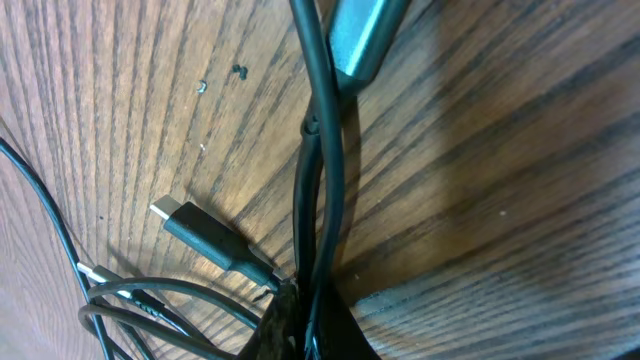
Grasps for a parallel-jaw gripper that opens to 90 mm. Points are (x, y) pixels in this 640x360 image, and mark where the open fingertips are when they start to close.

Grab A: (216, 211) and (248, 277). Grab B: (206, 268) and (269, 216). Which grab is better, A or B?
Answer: B

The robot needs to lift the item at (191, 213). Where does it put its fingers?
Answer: [[209, 275], [250, 190]]

